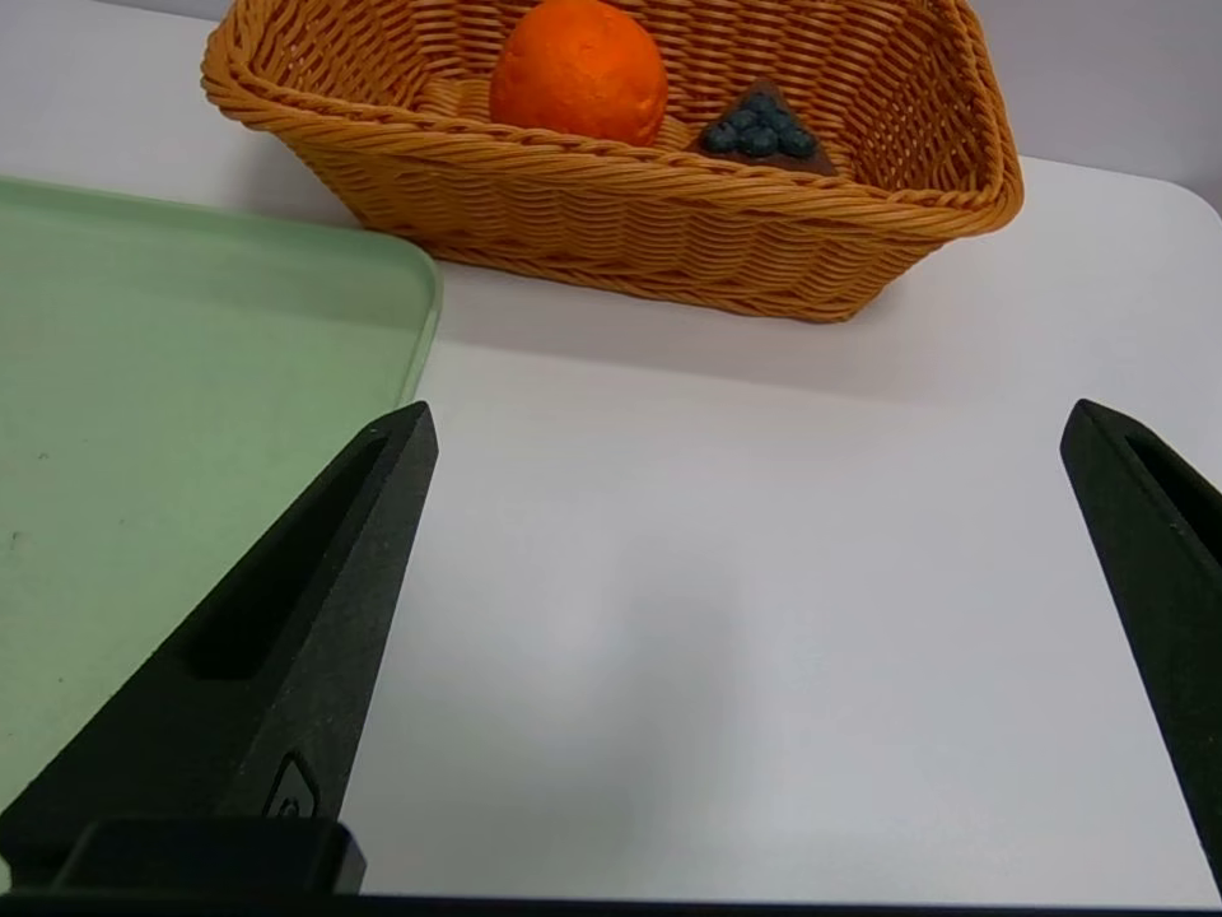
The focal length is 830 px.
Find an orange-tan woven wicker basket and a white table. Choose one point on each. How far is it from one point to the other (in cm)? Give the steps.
Orange-tan woven wicker basket: pixel (643, 217), depth ≈ 31.3 cm
White table: pixel (822, 611), depth ≈ 28.8 cm
Offset across the image ≈ 15.8 cm
Depth offset = 31.3 - 28.8 = 2.5 cm
Distance = sqrt(offset across the image^2 + depth offset^2) = sqrt(15.8^2 + 2.5^2) = 16.0 cm
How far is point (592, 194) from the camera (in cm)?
30.0
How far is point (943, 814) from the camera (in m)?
0.250
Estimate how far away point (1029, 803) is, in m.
0.256
